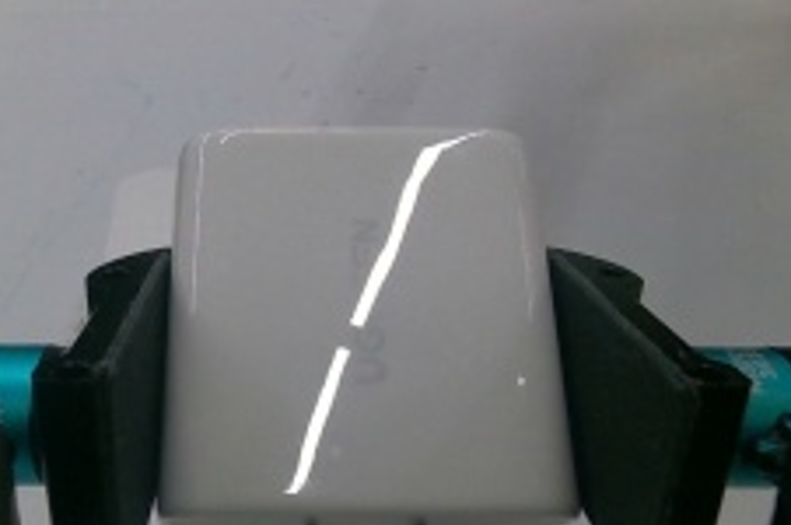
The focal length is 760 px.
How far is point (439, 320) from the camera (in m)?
0.091
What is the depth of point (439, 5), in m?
0.409
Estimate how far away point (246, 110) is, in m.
0.373
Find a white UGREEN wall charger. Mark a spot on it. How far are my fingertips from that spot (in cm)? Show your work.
Where the fingertips would meet: at (352, 351), depth: about 11.4 cm
White UGREEN wall charger: at (365, 414), depth: about 8.6 cm
Ahead = object depth - fingertip depth = 8.6 - 11.4 = -2.8 cm
Right of the fingertips: about -0.1 cm
Down from the fingertips: about 0.5 cm
Distance = sqrt(ahead^2 + right^2 + down^2) = sqrt((-2.8)^2 + (-0.1)^2 + 0.5^2) = 2.8 cm
